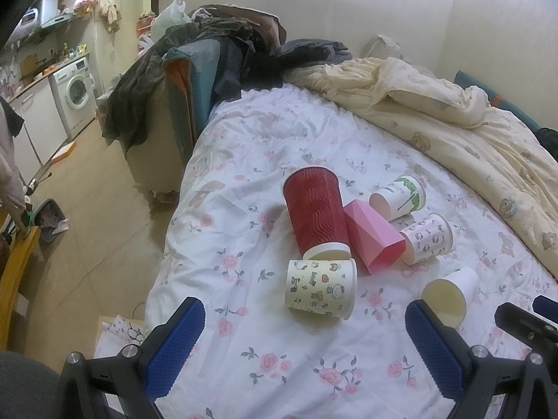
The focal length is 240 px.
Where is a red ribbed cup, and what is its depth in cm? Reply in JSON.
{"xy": [312, 194], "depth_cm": 29.8}
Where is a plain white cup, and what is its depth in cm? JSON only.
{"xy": [449, 295], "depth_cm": 24.7}
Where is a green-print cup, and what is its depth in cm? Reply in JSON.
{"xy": [402, 198], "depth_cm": 34.8}
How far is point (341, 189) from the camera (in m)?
0.417
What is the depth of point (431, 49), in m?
1.202
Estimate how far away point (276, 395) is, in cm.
18.9
